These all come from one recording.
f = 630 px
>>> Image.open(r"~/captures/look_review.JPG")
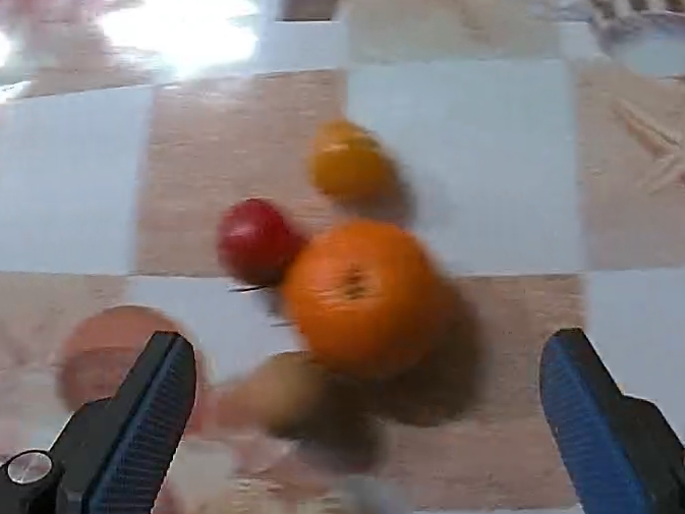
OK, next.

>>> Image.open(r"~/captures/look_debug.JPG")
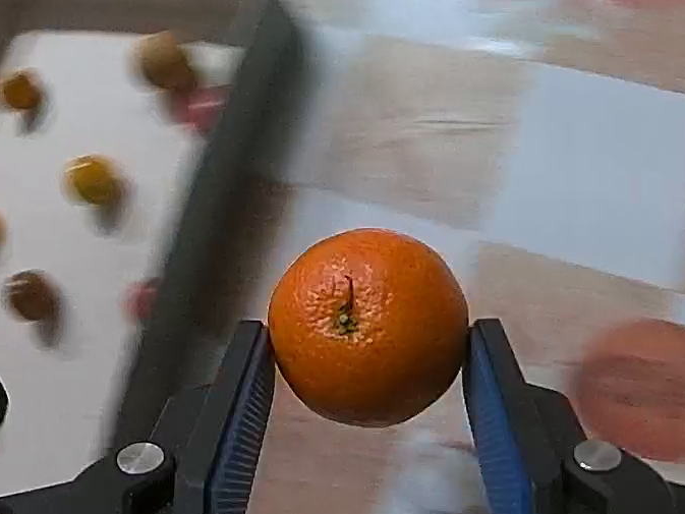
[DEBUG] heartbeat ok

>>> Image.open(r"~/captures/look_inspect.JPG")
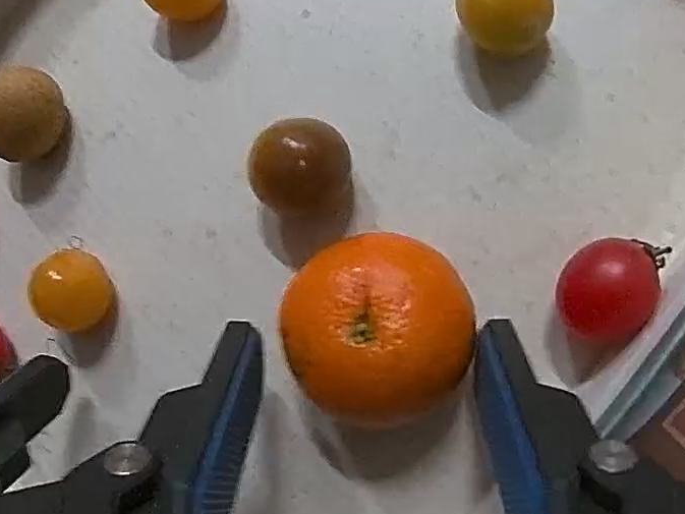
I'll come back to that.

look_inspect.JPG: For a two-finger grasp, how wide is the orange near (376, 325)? 3.7 centimeters or so.
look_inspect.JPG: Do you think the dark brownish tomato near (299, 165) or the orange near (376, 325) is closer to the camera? The orange is closer to the camera.
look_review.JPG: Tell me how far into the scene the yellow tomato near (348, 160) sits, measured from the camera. The depth is 16.1 centimeters.
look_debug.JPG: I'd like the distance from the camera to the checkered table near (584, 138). Roughly 19.4 centimeters from the viewpoint.
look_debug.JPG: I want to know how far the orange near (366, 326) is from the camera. Estimated at 10.5 centimeters.
